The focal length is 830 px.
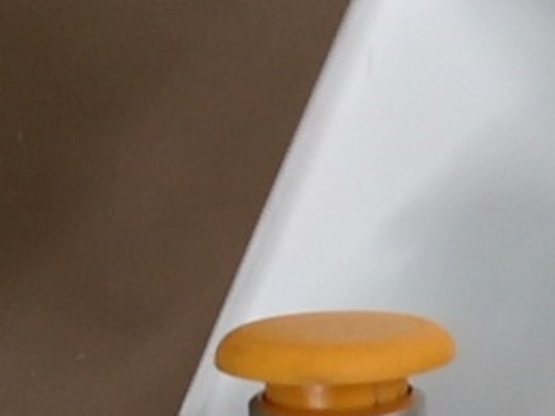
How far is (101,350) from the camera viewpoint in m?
0.42

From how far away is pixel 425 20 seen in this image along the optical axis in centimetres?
19.1

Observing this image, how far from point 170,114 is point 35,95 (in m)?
0.06

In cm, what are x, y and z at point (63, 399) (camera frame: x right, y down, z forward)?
(-10.6, 9.7, 42.7)

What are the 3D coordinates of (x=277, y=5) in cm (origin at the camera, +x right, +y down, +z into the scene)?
(0.1, -9.5, 40.3)

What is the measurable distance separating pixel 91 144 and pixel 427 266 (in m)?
0.25

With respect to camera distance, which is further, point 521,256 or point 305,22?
point 305,22

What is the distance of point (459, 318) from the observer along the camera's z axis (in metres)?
0.20

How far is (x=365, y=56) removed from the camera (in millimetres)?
189

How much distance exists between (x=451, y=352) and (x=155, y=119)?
29.6 cm

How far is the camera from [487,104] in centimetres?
19.8

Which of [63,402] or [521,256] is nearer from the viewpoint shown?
[521,256]

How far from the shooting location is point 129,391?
42.5 cm

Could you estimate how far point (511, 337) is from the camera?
20.7 centimetres

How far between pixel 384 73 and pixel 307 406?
0.09m

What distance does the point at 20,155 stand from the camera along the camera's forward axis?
0.42 m

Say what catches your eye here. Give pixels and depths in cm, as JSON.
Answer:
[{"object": "button", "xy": [333, 350], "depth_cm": 13.0}]

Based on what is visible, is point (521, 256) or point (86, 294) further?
point (86, 294)
